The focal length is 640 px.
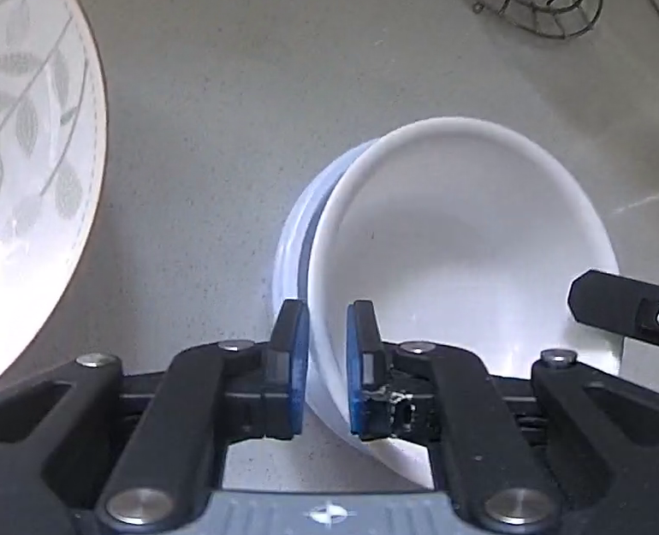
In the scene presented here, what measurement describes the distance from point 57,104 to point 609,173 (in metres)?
0.310

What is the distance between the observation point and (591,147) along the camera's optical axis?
35.7cm

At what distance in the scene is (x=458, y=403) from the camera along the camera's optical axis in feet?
0.296

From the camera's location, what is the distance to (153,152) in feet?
0.794

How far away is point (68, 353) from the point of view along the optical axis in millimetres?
214

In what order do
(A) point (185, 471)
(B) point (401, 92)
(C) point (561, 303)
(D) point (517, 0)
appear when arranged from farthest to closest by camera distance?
(D) point (517, 0)
(B) point (401, 92)
(C) point (561, 303)
(A) point (185, 471)

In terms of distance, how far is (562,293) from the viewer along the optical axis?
0.709 feet

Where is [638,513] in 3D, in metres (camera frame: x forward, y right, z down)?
(0.059, 0.032, 0.027)

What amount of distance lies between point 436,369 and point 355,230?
100 mm

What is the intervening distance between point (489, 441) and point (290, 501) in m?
0.027

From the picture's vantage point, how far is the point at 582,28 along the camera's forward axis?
37.8 cm

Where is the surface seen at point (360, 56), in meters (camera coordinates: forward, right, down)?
(0.295, 0.015, -0.100)

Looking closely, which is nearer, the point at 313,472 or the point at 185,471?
the point at 185,471

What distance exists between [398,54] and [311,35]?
0.048 metres

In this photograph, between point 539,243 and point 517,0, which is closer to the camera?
point 539,243

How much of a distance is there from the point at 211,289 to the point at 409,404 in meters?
0.149

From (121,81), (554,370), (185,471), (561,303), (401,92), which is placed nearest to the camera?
(185,471)

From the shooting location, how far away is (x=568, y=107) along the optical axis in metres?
0.355

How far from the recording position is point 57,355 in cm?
21.3

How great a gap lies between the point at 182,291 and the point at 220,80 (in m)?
0.091

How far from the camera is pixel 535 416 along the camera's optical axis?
0.313 ft

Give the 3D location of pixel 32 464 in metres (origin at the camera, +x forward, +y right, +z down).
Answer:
(0.067, -0.034, 0.024)

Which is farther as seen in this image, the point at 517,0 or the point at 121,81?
the point at 517,0
